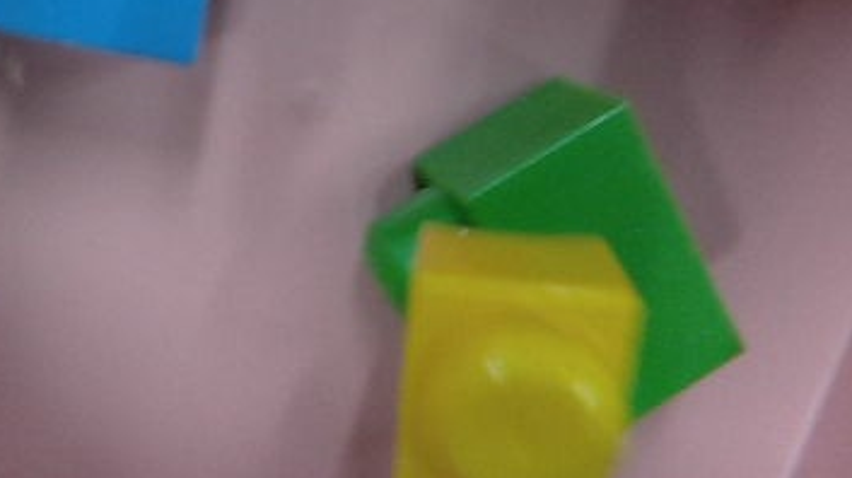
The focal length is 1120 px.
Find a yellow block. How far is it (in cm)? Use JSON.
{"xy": [524, 322], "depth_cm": 15.4}
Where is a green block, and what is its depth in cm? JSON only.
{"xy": [556, 165], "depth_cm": 21.6}
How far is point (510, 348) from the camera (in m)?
0.150
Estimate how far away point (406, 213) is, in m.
0.232
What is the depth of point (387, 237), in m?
0.231
